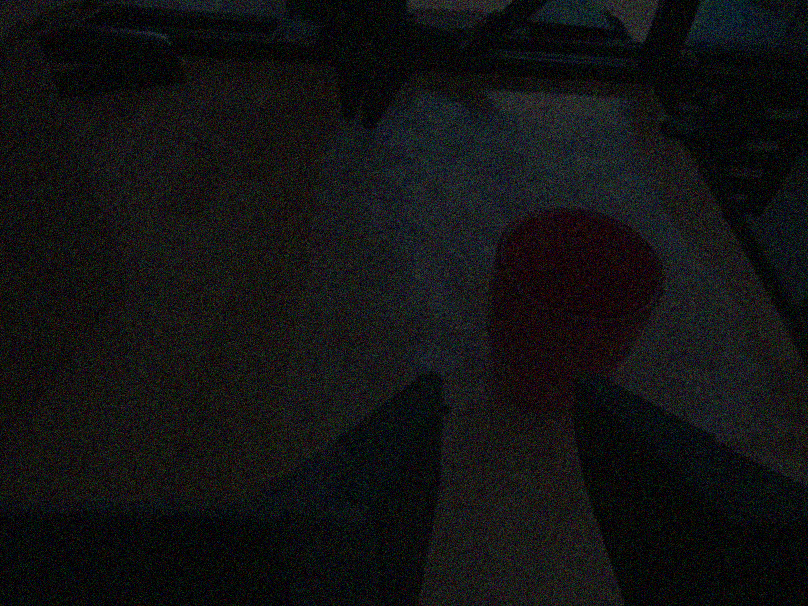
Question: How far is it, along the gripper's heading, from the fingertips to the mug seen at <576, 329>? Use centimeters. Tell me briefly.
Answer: 15.0 cm.

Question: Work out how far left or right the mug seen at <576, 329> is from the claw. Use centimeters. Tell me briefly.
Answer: 4.7 cm to the right to line up with the mug seen at <576, 329>.

